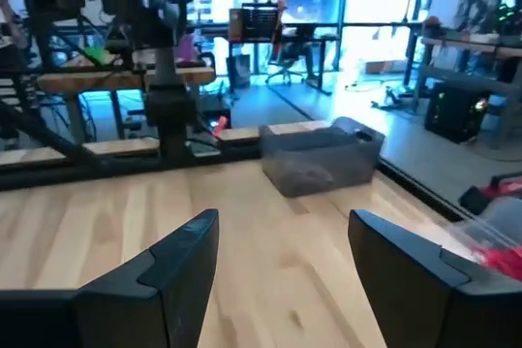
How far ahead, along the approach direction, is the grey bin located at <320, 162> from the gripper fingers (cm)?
36.9

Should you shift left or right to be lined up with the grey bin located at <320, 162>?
right

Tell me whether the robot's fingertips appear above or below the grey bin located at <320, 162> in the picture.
below

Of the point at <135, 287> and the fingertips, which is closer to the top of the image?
the fingertips

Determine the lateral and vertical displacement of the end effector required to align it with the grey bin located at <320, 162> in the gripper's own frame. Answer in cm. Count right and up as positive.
[7.8, -9.8]

